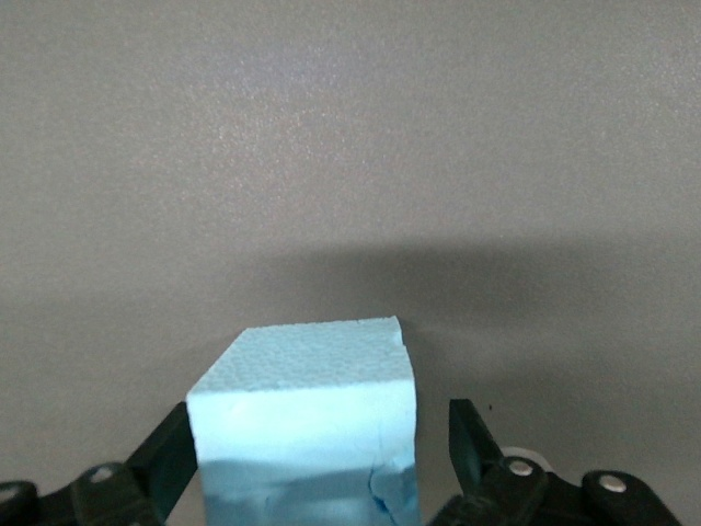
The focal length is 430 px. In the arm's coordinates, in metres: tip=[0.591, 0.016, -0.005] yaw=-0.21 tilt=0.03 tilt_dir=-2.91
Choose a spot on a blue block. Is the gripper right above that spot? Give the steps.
Blue block: at (305, 423)
Spot straight below the gripper: (327, 428)
Error right in the picture ≈ 0.000 m
Error up in the picture ≈ 0.029 m
Picture right, in the arm's axes = (cos(yaw), sin(yaw)) = (cos(-0.21), sin(-0.21)) = (0.978, -0.208)
Picture up, in the arm's axes = (-sin(yaw), cos(yaw)) = (0.208, 0.978)
Move = error right * picture right + error up * picture up = 0.000 * (0.978, -0.208) + 0.029 * (0.208, 0.978) = (0.006, 0.028) m
Goal = tip + move = (0.591, 0.016) + (0.006, 0.028) = (0.597, 0.044) m
Length of the move = sqrt(0.006^2 + 0.028^2) = 0.029 m
Lined up (within 0.02 m)? 0.029 >= 0.02, so no
